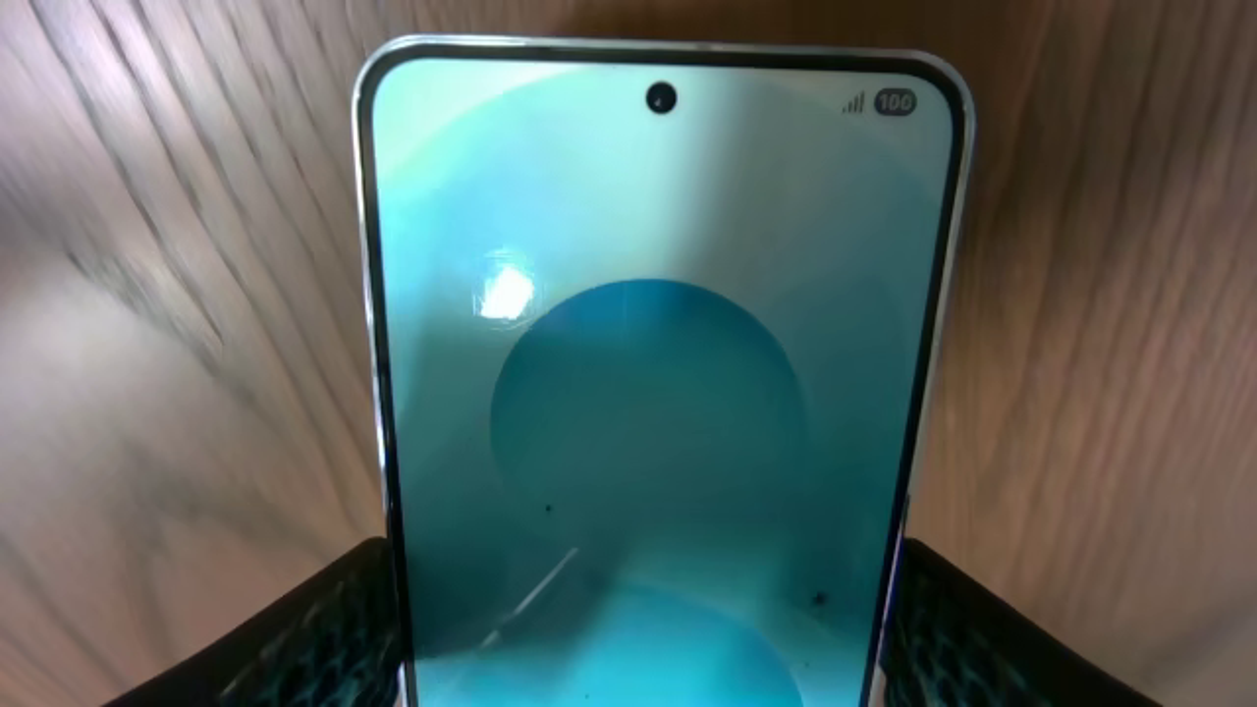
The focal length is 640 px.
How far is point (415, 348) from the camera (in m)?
0.080
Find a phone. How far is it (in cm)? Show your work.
Pixel: (660, 213)
Edges: (374, 372), (928, 372)
Size in pixels = 928 − 374 = 554 px
Physical size ≈ 7.0 cm
Distance from the camera = focal length × physical size ÷ size in pixels = 640 × 7.0 ÷ 554 = 8.1 cm
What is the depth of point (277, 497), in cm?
16.0
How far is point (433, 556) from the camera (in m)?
0.088
